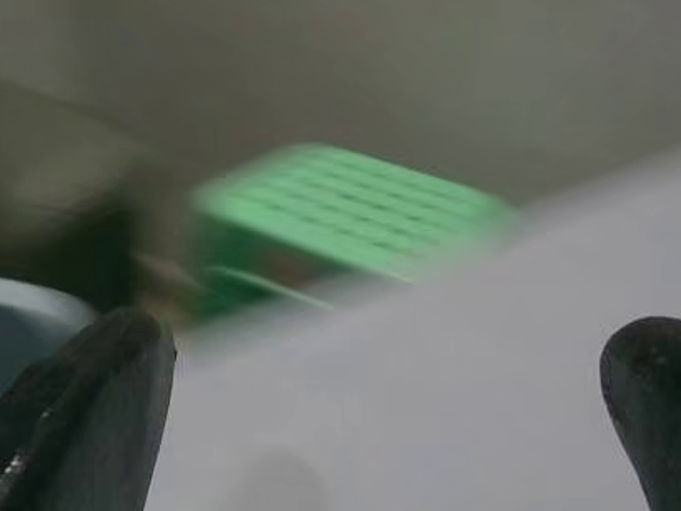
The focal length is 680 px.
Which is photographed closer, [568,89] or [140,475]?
[140,475]

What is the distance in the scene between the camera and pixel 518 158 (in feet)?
2.671

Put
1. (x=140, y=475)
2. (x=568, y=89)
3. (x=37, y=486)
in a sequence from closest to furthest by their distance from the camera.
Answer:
(x=37, y=486) → (x=140, y=475) → (x=568, y=89)

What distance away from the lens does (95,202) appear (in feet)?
2.805

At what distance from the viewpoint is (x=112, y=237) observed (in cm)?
89.6

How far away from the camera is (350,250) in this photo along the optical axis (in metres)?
0.653

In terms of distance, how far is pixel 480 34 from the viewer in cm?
80.8

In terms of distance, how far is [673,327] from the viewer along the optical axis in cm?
9.2

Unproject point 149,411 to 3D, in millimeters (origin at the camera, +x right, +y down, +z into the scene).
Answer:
(-26, 21, 88)

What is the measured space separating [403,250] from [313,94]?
0.378 metres

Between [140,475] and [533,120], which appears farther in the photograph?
[533,120]

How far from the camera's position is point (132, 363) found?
0.083 metres

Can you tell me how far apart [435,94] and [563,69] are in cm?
15.1

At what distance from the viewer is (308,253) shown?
64.6 cm

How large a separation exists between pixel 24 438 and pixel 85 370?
0.041 feet

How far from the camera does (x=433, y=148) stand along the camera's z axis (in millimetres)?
869

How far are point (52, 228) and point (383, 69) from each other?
0.458 metres

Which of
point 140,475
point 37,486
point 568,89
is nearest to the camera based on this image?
point 37,486

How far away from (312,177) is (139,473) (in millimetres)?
728

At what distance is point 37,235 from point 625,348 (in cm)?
81.9

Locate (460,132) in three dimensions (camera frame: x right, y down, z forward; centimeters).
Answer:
(14.6, -15.0, 84.3)

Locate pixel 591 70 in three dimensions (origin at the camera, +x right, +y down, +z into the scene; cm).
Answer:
(28.4, -20.8, 78.3)
